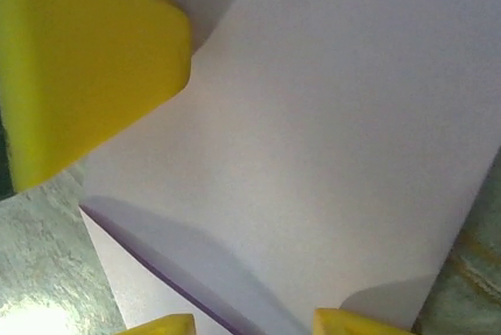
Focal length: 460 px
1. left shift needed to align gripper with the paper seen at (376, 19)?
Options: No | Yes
No
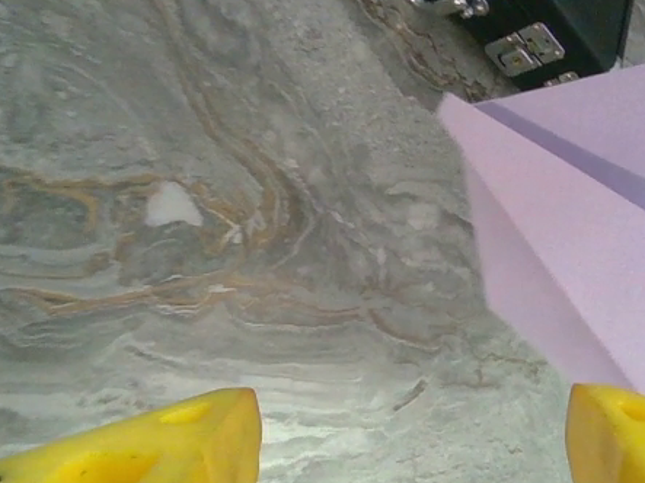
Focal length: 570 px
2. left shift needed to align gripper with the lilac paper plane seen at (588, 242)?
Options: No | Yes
No
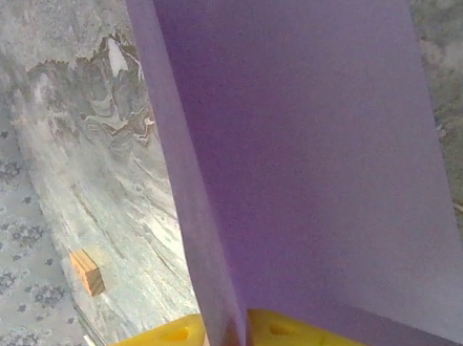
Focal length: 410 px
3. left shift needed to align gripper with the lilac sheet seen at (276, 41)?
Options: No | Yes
No
